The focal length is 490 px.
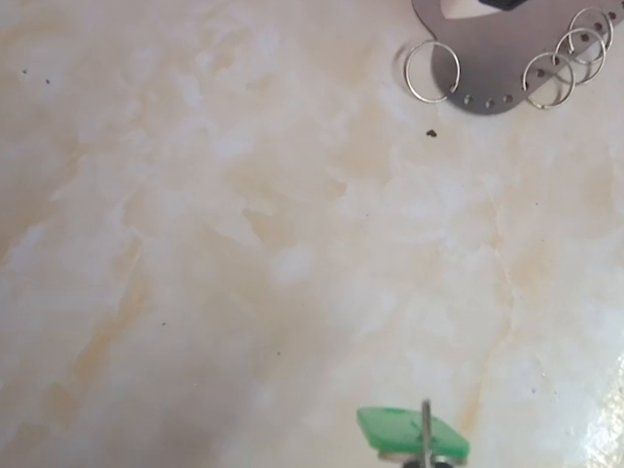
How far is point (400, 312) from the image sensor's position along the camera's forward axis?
19.0 cm

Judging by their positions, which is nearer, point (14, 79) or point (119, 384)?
point (119, 384)

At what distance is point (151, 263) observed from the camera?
0.662 feet

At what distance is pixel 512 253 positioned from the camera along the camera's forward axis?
190 millimetres

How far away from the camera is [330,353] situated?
0.19 m

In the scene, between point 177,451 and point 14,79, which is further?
point 14,79

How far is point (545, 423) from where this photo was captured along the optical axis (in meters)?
0.18

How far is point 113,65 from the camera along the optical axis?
22.0 centimetres

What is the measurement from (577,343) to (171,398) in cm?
15.2

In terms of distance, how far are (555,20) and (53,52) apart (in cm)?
21.5

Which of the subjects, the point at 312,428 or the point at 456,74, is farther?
the point at 456,74

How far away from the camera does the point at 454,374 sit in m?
0.18

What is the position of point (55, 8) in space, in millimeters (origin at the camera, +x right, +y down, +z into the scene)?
(-101, -87, 228)

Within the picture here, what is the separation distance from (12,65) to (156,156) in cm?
6.7

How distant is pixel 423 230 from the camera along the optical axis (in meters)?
0.20

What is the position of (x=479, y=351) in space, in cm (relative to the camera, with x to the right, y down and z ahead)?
(6.5, 4.3, 18.4)

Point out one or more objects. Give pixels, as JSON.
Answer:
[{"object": "green tag", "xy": [407, 434]}, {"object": "keyring", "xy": [499, 71]}]

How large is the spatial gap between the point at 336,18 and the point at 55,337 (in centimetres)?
15.8
